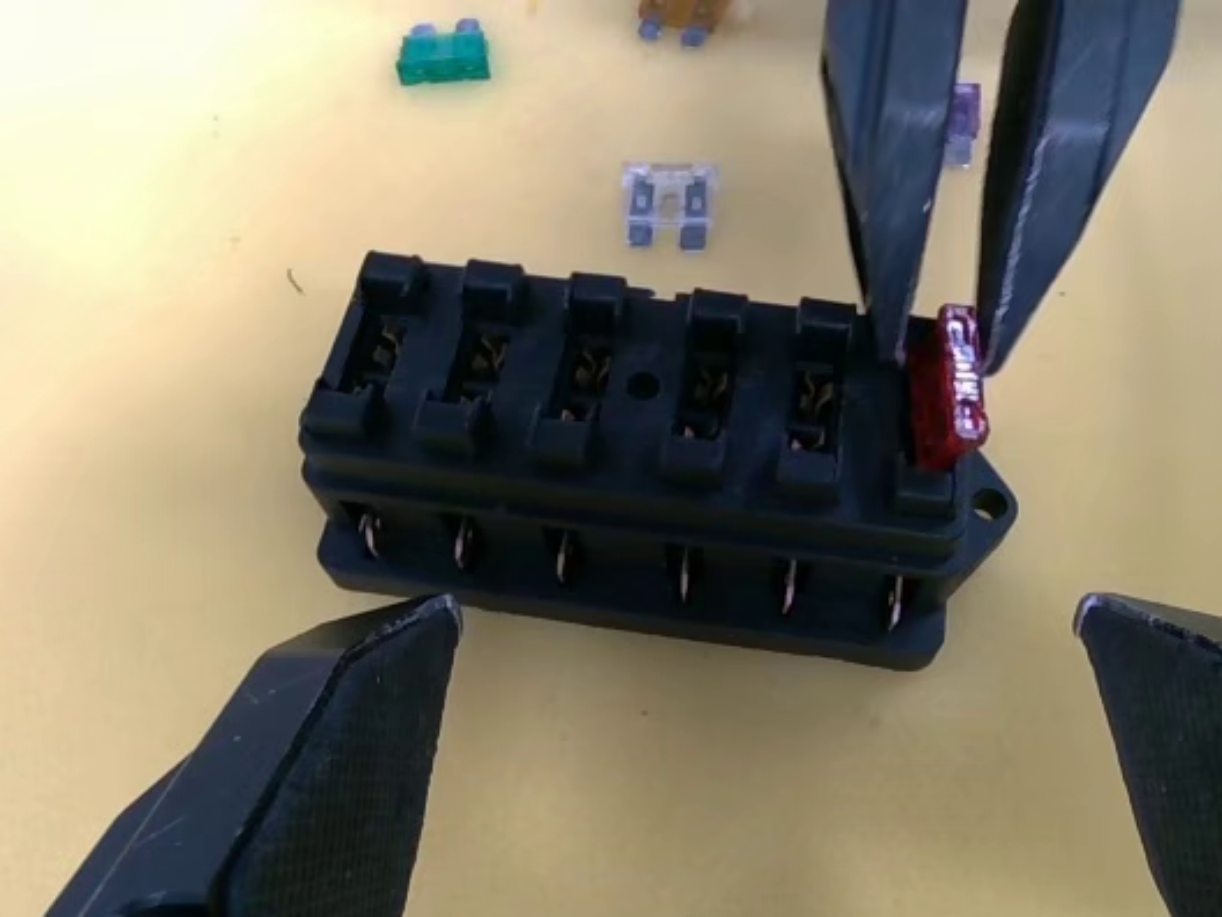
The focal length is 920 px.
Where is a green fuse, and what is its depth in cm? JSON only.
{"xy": [431, 56], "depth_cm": 19.0}
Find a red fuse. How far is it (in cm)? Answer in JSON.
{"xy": [950, 417], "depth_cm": 11.1}
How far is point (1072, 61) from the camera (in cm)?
10.8
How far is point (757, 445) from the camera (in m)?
0.121
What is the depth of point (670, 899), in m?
0.121
